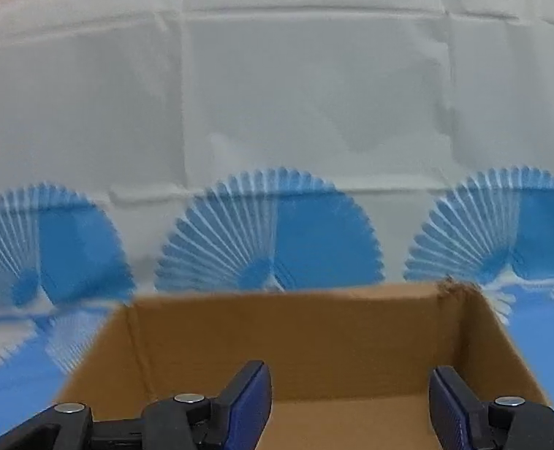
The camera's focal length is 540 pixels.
lens-to-spot at (503, 205) distance: 640 mm.
distant one of the spot at (178, 440), the spot at (511, 80): The spot at (511, 80).
measured depth of the spot at (98, 313): 661 mm.
the spot at (524, 340) / the spot at (156, 82) distance: 518 mm.
true distance the spot at (98, 313) to the spot at (511, 80): 601 mm.
the spot at (156, 82) observed depth: 633 mm.
lens-to-spot at (524, 340) distance: 532 mm.
